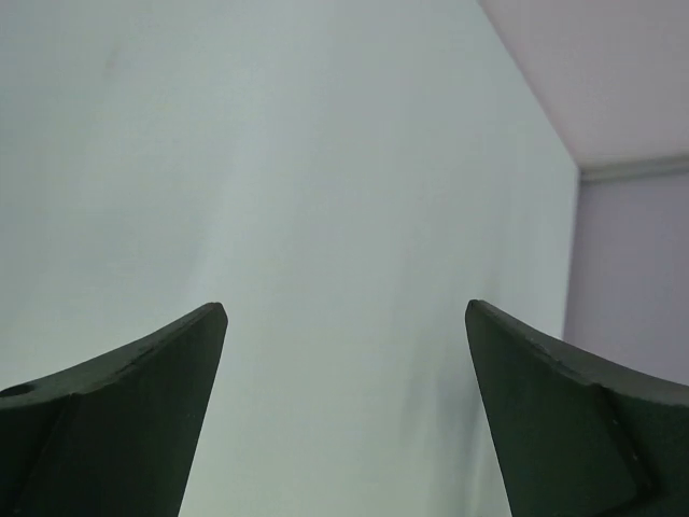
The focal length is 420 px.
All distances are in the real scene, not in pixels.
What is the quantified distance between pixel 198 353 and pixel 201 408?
18 millimetres

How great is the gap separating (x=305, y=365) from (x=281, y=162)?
164 millimetres

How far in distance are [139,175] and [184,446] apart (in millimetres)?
180

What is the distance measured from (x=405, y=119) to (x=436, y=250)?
0.15m

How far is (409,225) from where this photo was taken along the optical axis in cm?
44.7

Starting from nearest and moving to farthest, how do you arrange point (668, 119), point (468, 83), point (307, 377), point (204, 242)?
1. point (204, 242)
2. point (307, 377)
3. point (468, 83)
4. point (668, 119)

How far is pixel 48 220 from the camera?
21.4 centimetres

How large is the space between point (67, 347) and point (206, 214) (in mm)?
109

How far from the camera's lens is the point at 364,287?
397 mm

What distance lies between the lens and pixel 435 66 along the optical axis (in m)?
0.48

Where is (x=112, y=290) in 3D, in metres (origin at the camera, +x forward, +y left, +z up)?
(0.236, 0.131, -0.022)

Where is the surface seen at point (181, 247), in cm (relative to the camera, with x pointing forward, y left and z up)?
(26.5, 10.3, 0.3)

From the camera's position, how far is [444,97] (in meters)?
0.49

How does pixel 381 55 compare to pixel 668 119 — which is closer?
pixel 381 55

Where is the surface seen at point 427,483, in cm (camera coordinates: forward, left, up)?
(48.0, -9.3, -26.6)

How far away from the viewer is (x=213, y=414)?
285mm

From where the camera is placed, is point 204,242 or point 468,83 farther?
point 468,83

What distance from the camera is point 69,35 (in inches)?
8.74

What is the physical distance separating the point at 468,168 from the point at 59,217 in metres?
0.45

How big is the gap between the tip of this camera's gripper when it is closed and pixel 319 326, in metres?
0.21

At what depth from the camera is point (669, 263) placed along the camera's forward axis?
78.6cm

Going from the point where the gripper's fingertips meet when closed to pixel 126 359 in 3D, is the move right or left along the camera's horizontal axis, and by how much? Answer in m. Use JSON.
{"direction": "left", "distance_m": 0.047}

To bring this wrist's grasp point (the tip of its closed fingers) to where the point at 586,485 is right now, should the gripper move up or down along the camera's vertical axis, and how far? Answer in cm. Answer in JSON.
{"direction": "down", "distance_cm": 2.6}

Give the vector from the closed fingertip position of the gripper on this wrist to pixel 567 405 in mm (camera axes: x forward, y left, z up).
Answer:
(-67, -46, -13)

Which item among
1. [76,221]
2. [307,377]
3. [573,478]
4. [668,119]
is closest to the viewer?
[573,478]

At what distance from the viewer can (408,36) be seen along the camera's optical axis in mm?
445

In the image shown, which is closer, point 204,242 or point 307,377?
point 204,242
